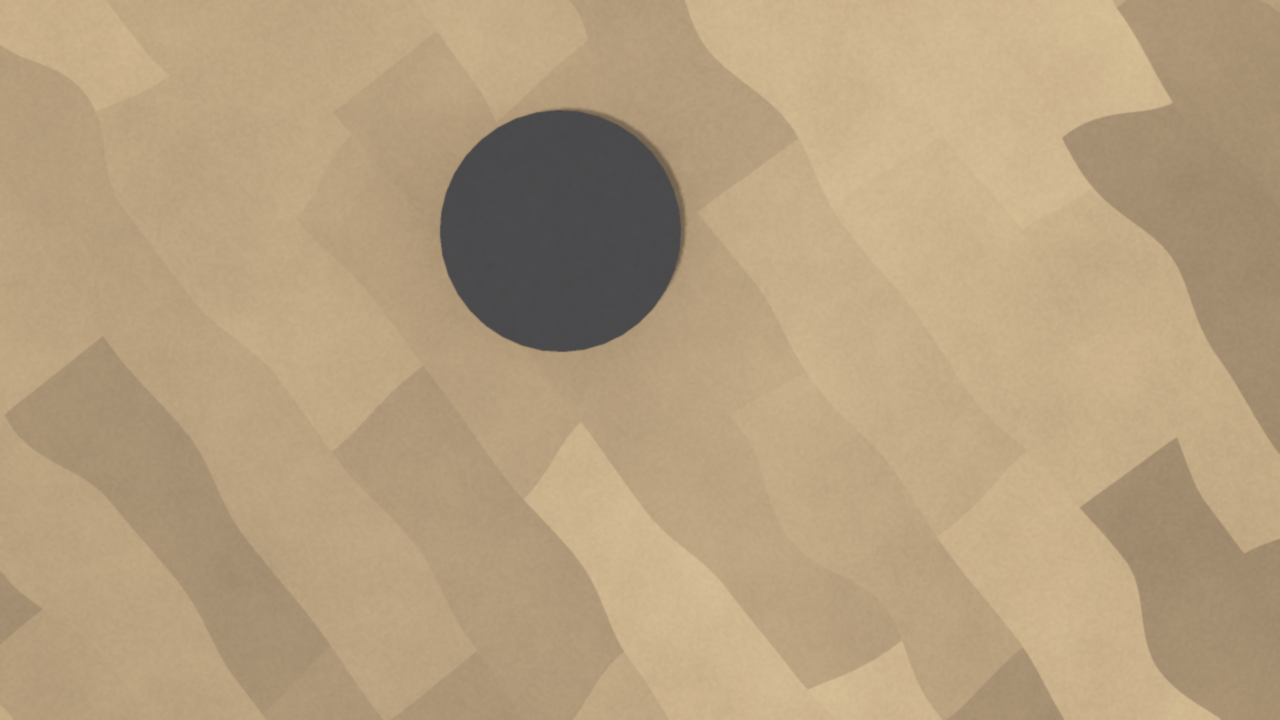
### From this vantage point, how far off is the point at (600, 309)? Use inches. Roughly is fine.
11in

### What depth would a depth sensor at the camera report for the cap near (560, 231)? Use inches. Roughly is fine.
11in

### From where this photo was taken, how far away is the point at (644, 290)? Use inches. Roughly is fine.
11in

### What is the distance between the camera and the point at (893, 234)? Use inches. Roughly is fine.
12in

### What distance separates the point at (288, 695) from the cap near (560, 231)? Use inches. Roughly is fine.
4in

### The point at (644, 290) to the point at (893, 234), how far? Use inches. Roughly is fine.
2in

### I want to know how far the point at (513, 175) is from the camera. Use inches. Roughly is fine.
11in

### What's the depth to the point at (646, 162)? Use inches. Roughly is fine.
11in

